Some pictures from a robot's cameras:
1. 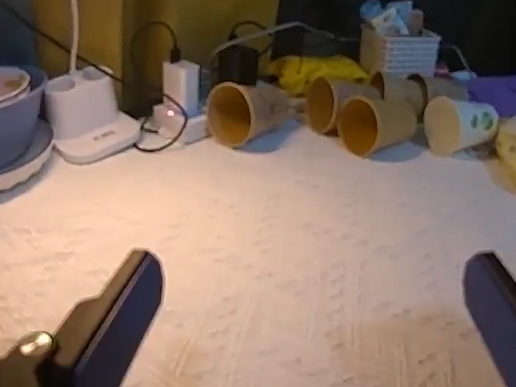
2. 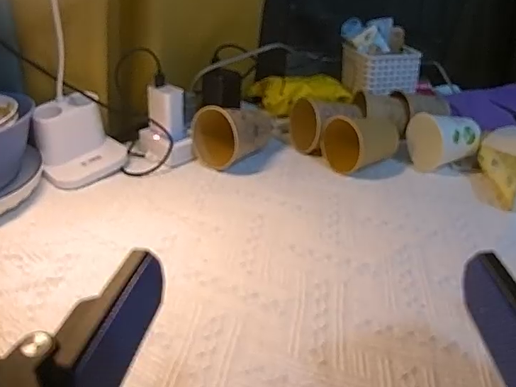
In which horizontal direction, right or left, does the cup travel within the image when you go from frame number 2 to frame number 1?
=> right
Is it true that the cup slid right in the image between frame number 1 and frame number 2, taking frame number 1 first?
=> no
